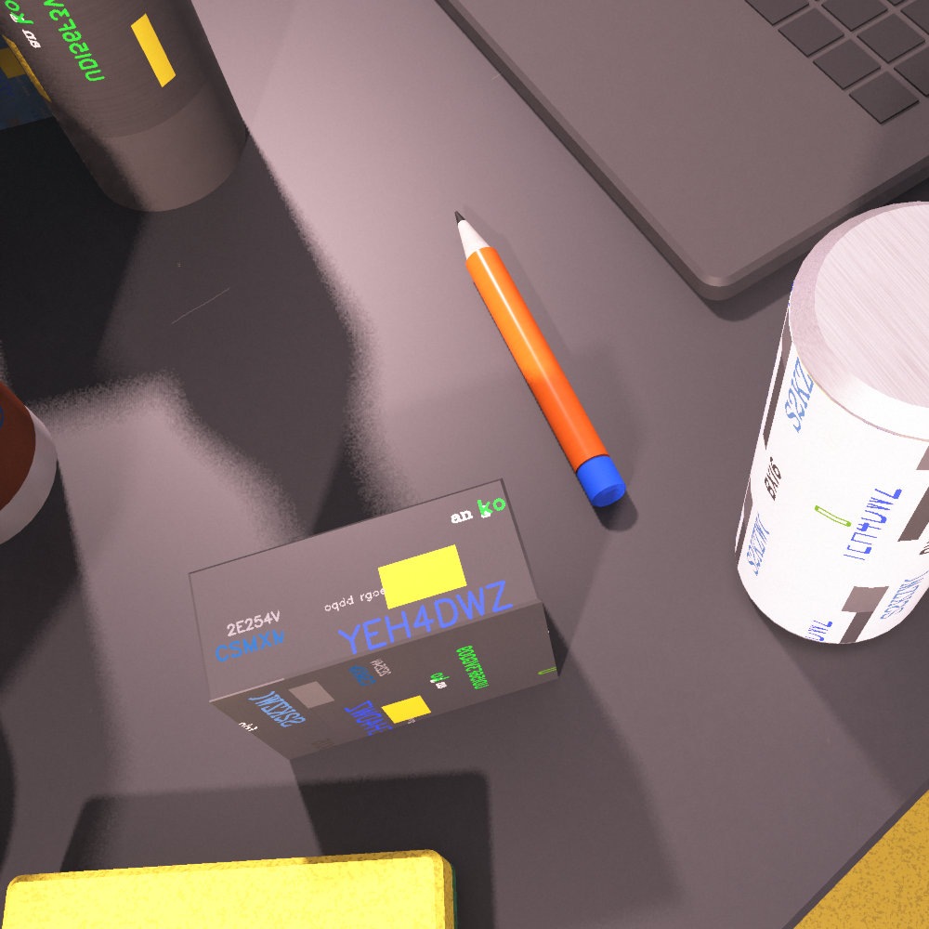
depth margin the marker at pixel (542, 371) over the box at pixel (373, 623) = 90 mm.
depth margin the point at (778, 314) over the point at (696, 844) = 66 mm.
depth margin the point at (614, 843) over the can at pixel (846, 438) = 88 mm.
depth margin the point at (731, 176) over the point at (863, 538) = 130 mm.
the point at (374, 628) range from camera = 265 mm.
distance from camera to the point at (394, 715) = 314 mm.
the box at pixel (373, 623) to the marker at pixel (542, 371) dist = 121 mm.
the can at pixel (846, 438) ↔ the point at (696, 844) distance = 136 mm.
